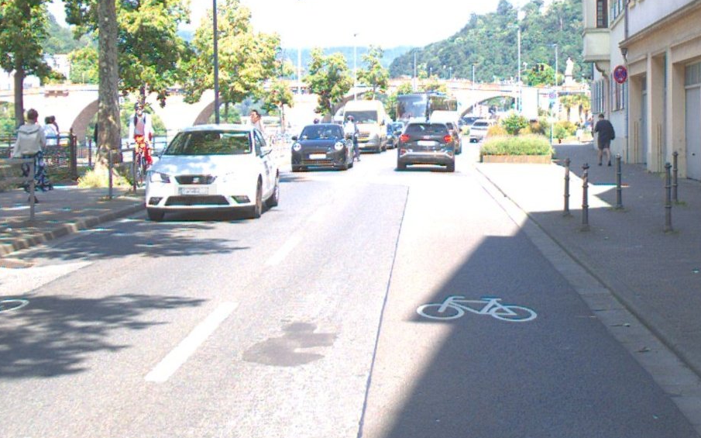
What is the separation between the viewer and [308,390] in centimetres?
726

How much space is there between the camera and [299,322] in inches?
377

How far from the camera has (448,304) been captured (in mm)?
10482

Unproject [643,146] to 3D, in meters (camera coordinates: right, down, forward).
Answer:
(9.47, -2.23, 39.92)

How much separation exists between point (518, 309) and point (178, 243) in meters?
6.61

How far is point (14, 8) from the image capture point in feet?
126

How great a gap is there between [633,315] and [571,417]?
3.56 meters

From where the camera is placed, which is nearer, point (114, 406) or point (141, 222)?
point (114, 406)

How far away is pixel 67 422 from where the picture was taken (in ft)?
21.3

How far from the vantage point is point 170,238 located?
16271 mm

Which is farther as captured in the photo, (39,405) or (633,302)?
(633,302)

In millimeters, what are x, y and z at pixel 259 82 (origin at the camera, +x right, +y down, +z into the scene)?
(-5522, -7958, 76818)

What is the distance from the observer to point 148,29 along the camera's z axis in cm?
5206

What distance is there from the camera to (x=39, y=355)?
27.4 ft

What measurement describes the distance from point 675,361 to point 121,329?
13.1ft

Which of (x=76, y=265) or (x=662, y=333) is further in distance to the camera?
(x=76, y=265)

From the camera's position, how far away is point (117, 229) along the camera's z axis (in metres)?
18.2

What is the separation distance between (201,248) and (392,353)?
702 centimetres

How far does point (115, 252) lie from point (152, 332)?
588 cm

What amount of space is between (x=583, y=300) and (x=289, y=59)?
223 feet

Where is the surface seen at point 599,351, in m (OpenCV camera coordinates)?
(1.68, 0.85, 8.43)

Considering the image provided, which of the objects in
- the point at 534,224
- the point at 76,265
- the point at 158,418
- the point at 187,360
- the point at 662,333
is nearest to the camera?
the point at 158,418

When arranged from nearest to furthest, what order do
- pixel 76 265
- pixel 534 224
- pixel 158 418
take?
pixel 158 418 < pixel 76 265 < pixel 534 224
